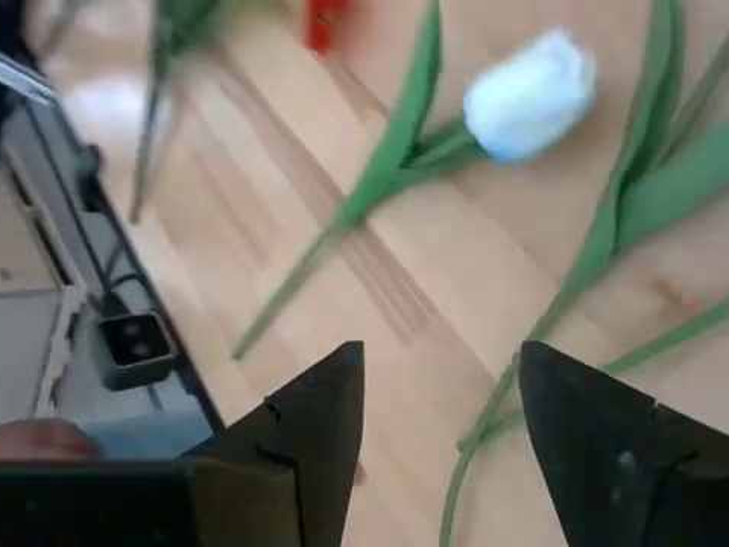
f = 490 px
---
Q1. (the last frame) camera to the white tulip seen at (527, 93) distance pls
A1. It's about 5.8 in away.

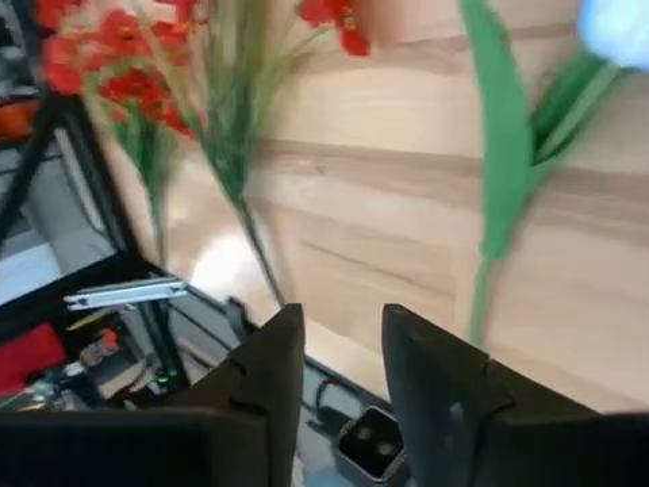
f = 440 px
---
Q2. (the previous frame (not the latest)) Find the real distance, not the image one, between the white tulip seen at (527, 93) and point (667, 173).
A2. The distance is about 2.1 in.

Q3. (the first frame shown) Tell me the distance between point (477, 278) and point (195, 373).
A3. Close to 9.4 in.

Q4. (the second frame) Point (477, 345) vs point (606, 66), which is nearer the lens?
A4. Looks like point (606, 66).

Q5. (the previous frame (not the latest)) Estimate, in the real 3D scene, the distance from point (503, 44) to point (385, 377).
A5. Roughly 6.2 in in a straight line.

